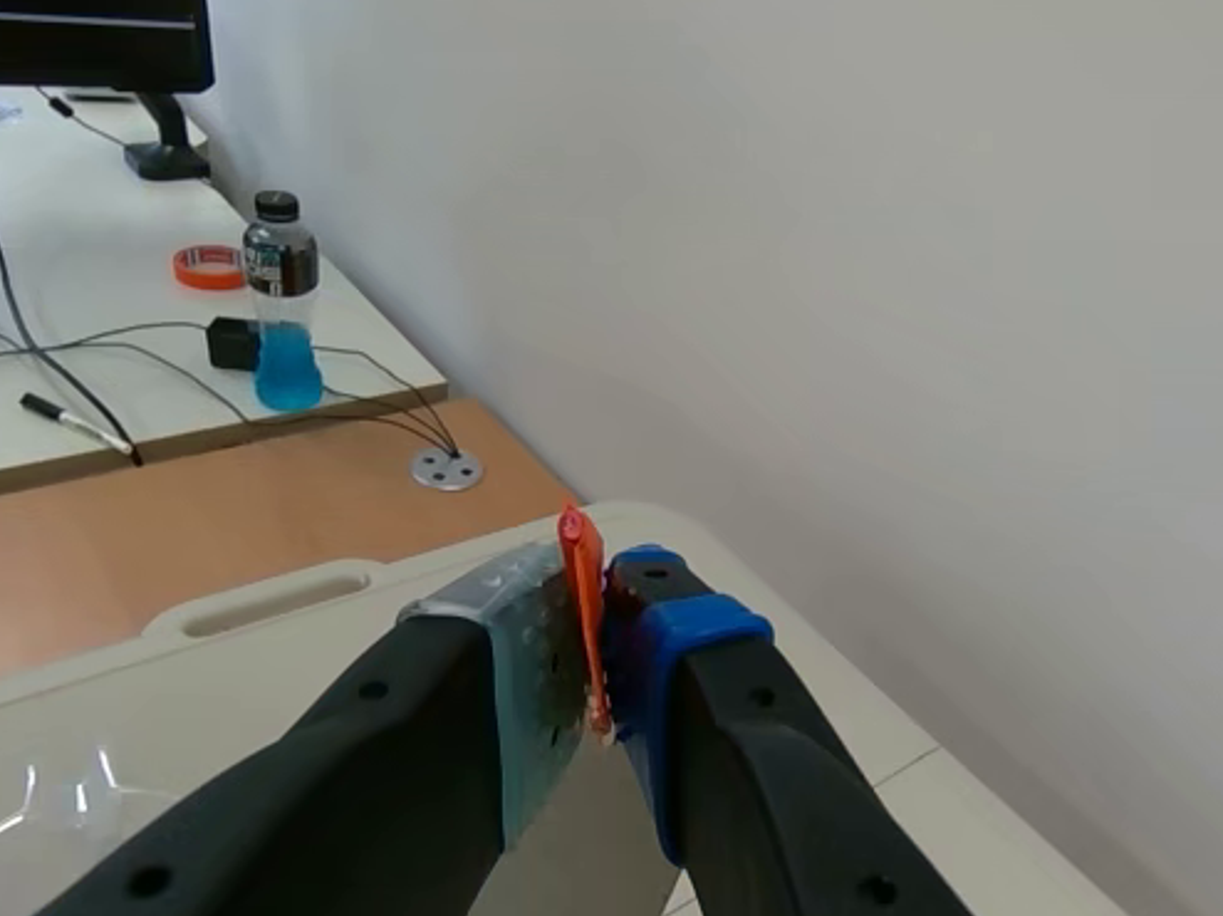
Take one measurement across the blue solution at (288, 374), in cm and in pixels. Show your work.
Real size: about 8.7 cm
Endpoints: (288, 325), (288, 409)
Apparent size = 409 - 325 = 84 px
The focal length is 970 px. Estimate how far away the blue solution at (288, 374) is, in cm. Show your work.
Depth = focal length * real size / apparent size = 970 * 8.7 / 84 = 100.5 cm
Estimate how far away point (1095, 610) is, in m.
0.599
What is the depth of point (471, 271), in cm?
105.2
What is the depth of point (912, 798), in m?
0.508
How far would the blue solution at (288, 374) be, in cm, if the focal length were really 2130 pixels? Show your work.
Depth = focal length * real size / apparent size = 2130 * 8.7 / 84 = 220.6 cm
